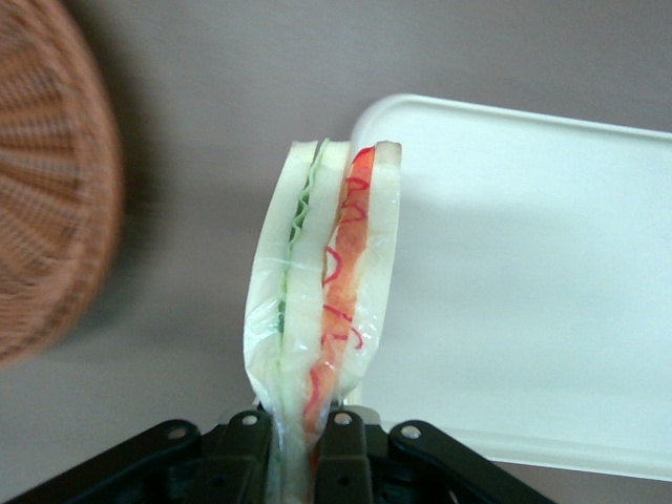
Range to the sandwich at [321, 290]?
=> Roughly 5.3 inches from the viewpoint.
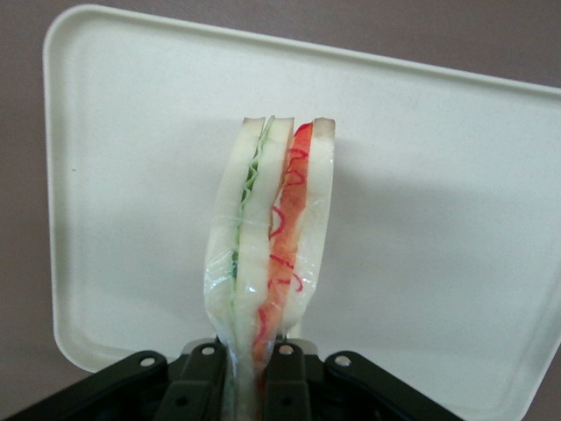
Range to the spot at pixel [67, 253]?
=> Roughly 10.1 inches from the viewpoint.
